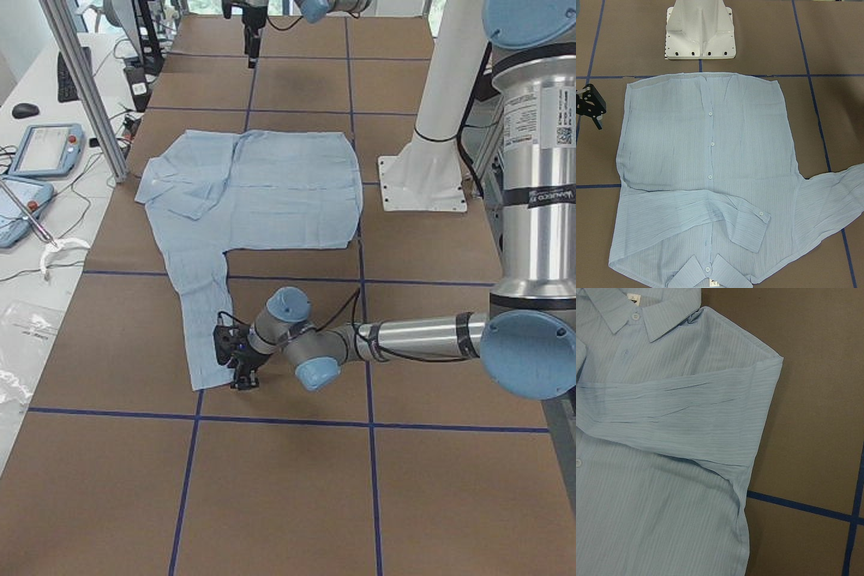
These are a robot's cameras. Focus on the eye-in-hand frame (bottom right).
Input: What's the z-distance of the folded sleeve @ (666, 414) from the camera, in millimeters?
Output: 441 mm.
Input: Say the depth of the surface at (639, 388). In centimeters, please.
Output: 45.4 cm.
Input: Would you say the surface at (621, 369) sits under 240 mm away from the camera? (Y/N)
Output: N.
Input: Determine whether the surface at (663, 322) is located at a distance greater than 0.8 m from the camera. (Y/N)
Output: N.
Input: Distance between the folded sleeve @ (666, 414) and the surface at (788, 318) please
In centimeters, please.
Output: 25.6 cm.
